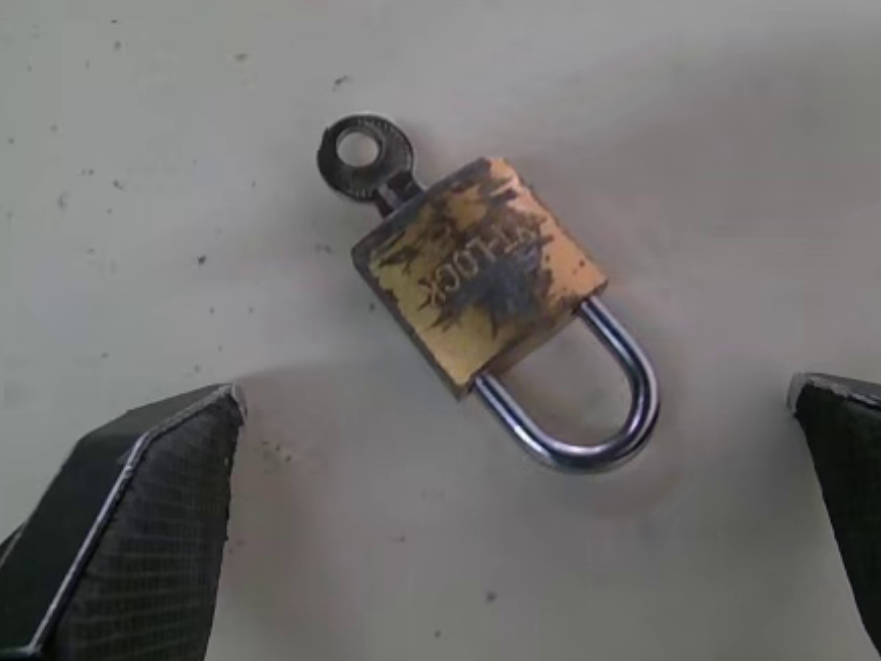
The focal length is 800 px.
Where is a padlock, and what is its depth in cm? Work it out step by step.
Location: (478, 270)
Edges: (359, 114), (625, 459)
Apparent size = √((625 − 359)² + (459 − 114)²) = 436 px
Real size ≈ 5.7 cm
Distance from the camera = focal length × real size / apparent size = 800 × 5.7 / 436 = 10.5 cm
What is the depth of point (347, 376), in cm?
10.6
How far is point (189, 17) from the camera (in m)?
0.117
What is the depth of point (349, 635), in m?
0.098
